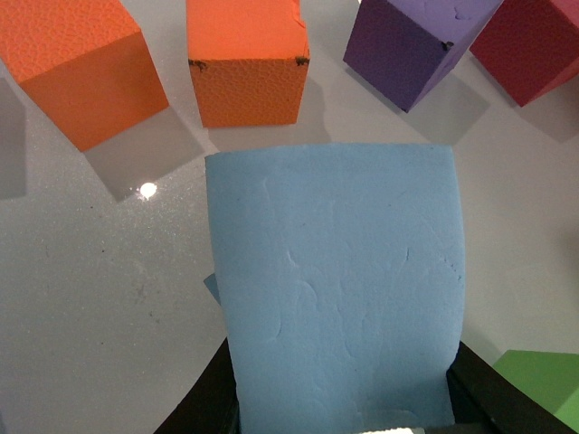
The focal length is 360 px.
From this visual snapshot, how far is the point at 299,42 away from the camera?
0.581 feet

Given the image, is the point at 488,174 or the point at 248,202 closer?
the point at 248,202

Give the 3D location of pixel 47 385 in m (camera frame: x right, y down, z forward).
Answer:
(-0.119, 0.080, 0.176)

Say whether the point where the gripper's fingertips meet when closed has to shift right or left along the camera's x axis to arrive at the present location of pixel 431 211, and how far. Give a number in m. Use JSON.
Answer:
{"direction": "right", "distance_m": 0.021}

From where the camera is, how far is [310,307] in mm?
70

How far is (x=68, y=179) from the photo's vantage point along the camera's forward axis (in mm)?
211

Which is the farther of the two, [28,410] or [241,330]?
[28,410]

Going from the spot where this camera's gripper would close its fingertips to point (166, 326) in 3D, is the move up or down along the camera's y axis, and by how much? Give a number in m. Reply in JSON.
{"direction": "down", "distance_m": 0.034}

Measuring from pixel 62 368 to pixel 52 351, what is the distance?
10mm

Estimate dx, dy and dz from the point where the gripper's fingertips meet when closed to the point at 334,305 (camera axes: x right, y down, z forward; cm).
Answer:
(0.0, -0.5, -3.1)

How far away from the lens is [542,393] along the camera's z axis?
145 mm

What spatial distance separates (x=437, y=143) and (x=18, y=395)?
0.277 meters

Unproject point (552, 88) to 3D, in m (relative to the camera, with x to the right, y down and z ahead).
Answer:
(0.192, -0.098, 0.261)

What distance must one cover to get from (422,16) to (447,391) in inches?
7.55

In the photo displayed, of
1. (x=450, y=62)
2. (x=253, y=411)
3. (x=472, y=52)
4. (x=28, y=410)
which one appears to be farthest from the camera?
(x=472, y=52)

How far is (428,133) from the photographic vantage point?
0.244m

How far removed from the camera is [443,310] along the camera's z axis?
0.240 ft

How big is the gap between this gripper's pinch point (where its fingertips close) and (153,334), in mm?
124

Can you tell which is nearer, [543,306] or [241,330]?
[241,330]

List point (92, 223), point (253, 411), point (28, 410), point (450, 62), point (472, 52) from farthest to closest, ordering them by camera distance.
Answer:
1. point (472, 52)
2. point (450, 62)
3. point (92, 223)
4. point (28, 410)
5. point (253, 411)

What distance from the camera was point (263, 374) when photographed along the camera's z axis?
0.223 feet

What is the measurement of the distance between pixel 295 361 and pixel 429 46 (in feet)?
0.627

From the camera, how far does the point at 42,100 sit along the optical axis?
0.166m

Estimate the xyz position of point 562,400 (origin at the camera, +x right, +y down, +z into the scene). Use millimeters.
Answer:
(103, 67, 135)

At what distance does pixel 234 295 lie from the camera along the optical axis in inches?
2.75

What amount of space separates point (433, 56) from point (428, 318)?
17.4cm

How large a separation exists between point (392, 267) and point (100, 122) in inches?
7.64
